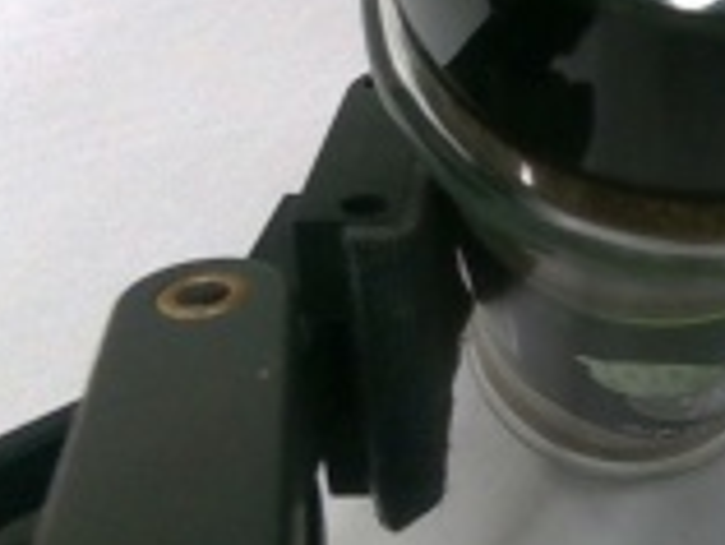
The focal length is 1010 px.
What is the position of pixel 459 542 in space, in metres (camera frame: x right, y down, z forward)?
(0.012, 0.034, 0.126)

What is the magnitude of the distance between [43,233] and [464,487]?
7.0 centimetres

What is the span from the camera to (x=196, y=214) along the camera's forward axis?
0.494 feet

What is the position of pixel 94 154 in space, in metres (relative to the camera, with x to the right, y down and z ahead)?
(-0.038, -0.017, 0.157)

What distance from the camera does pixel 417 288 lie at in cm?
6.5

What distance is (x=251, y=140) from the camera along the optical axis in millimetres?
153

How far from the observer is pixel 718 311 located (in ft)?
0.197

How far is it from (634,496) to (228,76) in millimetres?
86

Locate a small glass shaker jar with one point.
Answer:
[644, 376]

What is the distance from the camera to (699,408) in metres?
0.087

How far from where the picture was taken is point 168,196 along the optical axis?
0.500 feet

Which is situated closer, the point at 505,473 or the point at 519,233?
the point at 519,233

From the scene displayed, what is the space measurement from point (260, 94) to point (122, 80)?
2.1cm

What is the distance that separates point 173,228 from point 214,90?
23 millimetres

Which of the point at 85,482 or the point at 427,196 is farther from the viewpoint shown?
the point at 427,196

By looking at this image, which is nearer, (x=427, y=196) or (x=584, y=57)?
(x=584, y=57)

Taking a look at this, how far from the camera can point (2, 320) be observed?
5.90 inches

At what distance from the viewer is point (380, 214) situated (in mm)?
65
